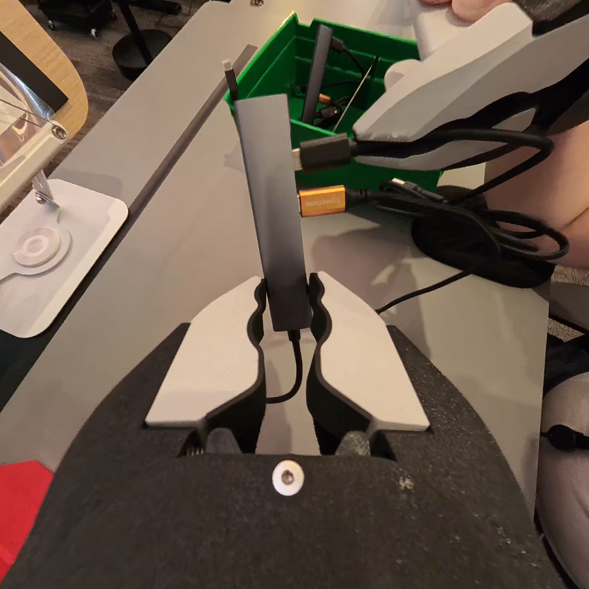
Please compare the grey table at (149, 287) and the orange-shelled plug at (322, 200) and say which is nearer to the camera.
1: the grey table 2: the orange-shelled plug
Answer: 2
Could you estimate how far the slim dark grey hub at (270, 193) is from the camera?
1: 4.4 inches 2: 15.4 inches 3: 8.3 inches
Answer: 1
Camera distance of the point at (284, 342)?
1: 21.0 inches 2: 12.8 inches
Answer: 2
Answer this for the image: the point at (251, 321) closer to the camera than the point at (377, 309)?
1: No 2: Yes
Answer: 2
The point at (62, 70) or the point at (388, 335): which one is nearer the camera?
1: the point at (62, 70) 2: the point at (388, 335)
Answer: 2
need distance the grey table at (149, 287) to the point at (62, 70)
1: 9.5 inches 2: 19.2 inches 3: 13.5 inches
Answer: 1
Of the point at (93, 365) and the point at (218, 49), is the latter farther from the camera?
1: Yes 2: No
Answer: 1
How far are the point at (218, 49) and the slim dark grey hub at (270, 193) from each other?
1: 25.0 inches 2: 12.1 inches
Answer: 1
